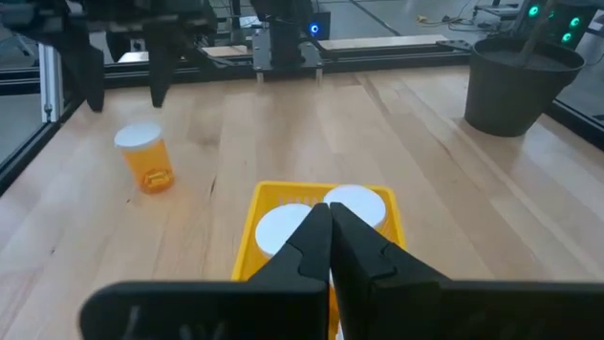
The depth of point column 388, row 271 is 62 mm.
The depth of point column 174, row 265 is 263 mm.
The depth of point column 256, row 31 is 569 mm.
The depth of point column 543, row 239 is 284 mm.
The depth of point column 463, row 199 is 325 mm.
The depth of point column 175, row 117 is 460 mm.
